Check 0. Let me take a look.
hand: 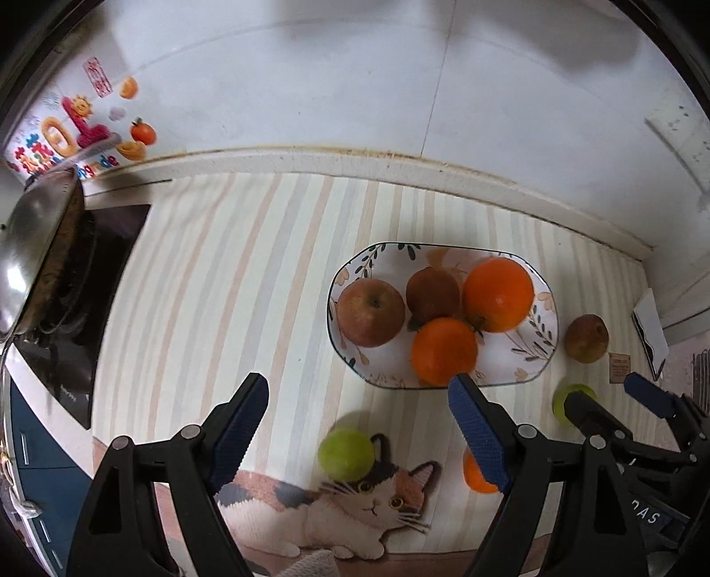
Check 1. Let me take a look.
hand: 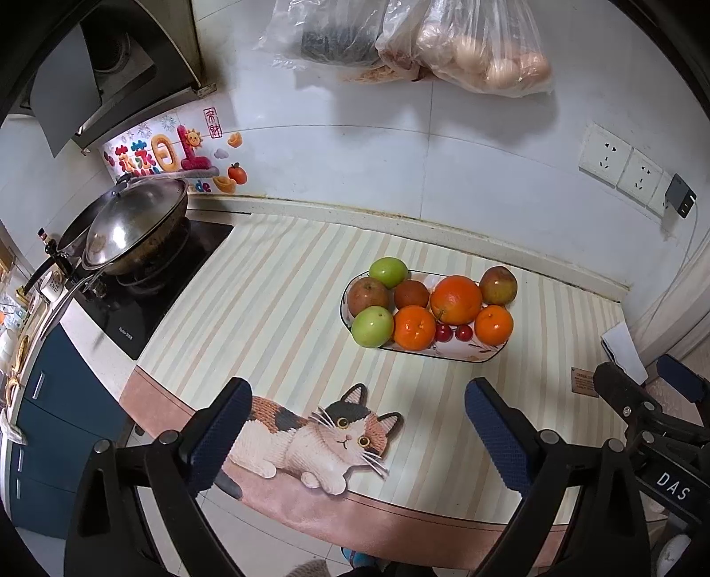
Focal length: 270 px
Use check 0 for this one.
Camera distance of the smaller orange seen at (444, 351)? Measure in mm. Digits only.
224
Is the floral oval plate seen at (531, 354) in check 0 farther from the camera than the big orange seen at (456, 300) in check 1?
no
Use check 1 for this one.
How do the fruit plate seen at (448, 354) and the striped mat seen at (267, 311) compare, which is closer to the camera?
fruit plate
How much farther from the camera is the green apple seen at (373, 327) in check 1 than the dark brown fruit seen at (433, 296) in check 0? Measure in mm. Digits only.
99
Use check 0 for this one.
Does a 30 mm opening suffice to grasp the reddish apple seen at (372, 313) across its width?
no
